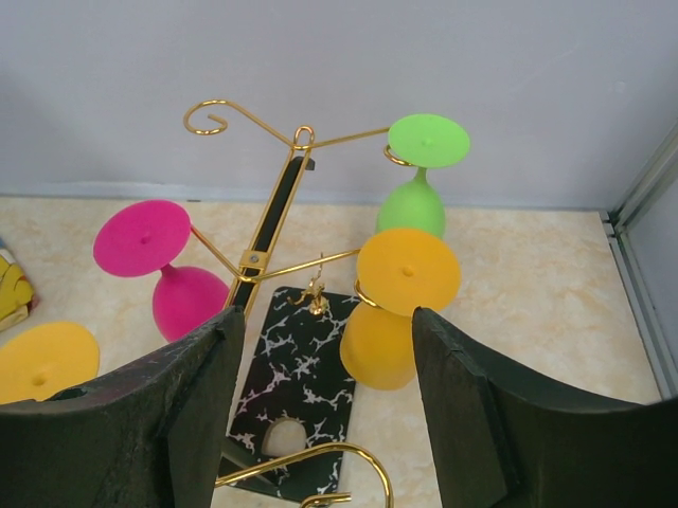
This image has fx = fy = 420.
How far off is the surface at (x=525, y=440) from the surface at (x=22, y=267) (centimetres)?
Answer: 82.2
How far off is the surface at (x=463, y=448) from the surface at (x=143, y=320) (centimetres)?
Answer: 60.8
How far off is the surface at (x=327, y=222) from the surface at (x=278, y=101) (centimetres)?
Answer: 20.7
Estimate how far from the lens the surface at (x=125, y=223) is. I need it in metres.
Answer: 0.330
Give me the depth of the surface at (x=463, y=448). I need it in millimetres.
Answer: 93
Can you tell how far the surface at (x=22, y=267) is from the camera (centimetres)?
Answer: 67.5
